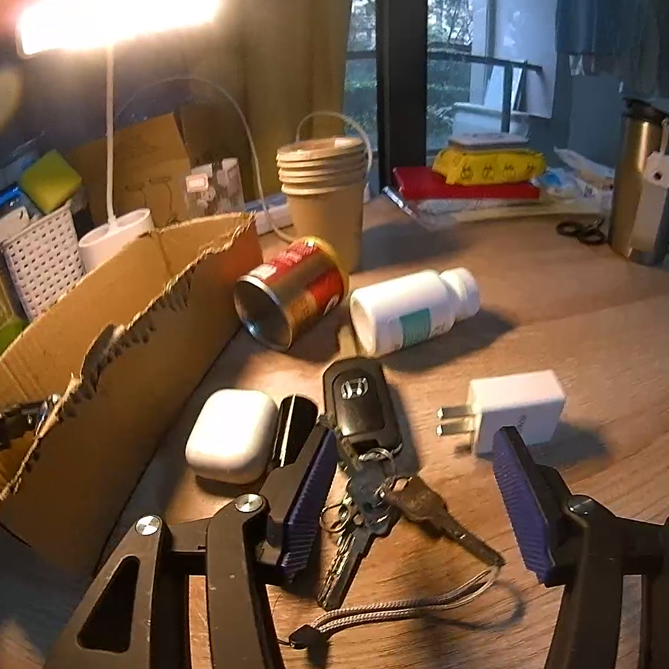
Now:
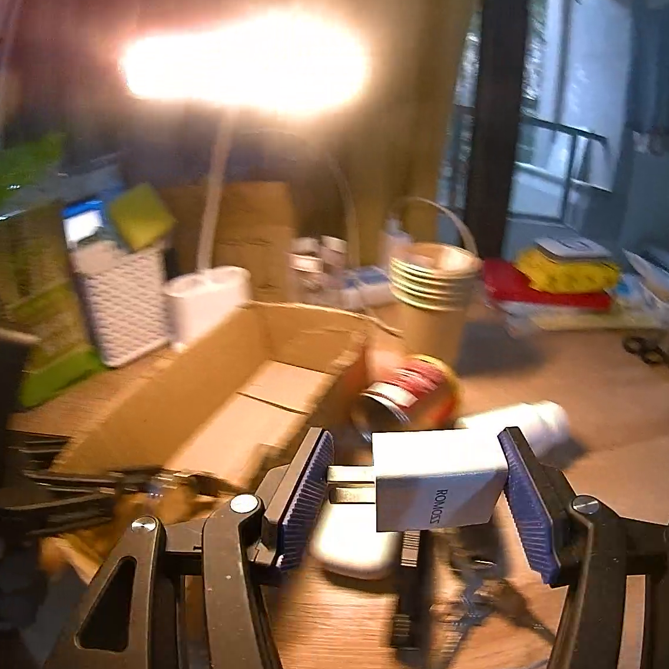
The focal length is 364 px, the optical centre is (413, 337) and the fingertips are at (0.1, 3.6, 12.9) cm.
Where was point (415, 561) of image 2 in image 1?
[285, 452]
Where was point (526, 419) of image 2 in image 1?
[428, 283]
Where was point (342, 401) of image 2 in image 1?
[222, 296]
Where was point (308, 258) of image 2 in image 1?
[200, 178]
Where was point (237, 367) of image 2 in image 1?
[138, 295]
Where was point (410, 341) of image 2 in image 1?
[300, 232]
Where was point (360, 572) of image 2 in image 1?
[227, 472]
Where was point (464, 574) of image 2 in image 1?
[350, 465]
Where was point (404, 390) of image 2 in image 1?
[272, 266]
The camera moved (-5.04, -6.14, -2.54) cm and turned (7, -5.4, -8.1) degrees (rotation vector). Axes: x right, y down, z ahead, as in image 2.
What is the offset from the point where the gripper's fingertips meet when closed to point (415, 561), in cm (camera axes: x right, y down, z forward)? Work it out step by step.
In image 1: (285, 452)
Lens distortion: too large to triangulate
Estimated depth: about 17.2 cm
Right of the camera: about 0.1 cm
Down from the camera: about 12.3 cm
Offset = (right, down, depth) - fingertips = (0.1, 12.3, 17.2) - (0.1, 3.6, 12.9) = (0.0, 8.7, 4.3) cm
Between the fingers? no
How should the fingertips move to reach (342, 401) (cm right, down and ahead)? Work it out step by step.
In image 1: (222, 296)
Lens distortion: too large to triangulate
Estimated depth: about 25.8 cm
Right of the camera: about -5.2 cm
Down from the camera: about 4.7 cm
Offset = (right, down, depth) - fingertips = (-5.2, 4.7, 25.8) - (0.1, 3.6, 12.9) = (-5.3, 1.1, 12.9) cm
Between the fingers? no
